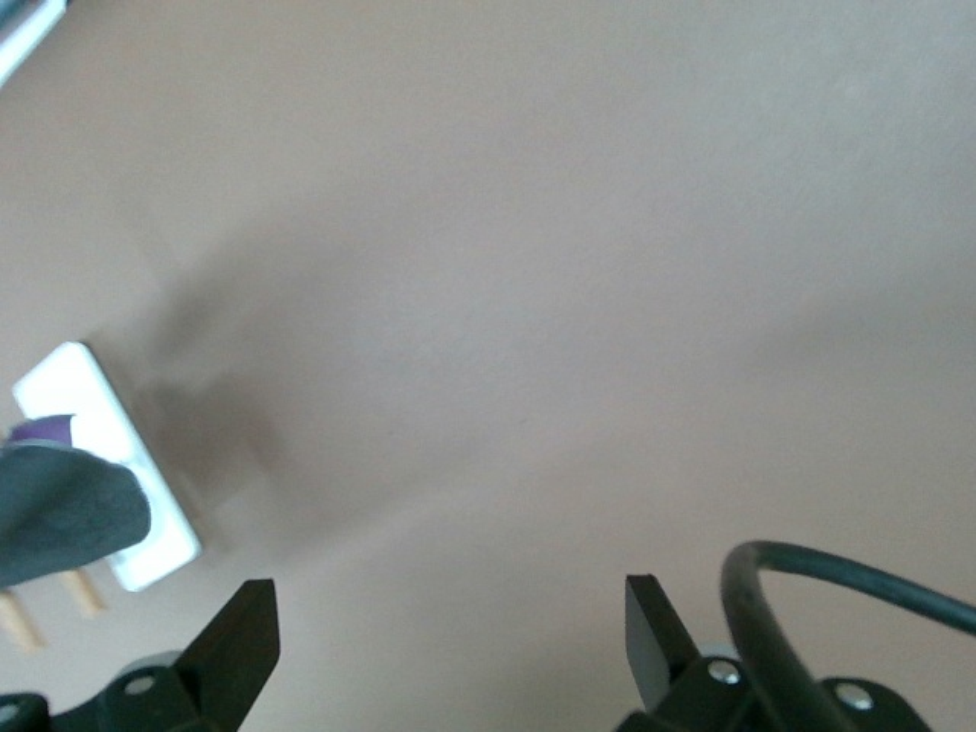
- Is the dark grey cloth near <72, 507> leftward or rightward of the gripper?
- Left, no doubt.
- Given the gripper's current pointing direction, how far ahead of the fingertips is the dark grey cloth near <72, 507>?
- Estimated 8.3 in.
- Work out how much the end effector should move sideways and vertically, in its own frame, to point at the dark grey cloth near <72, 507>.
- Go 10.1 in left and 2.1 in down.
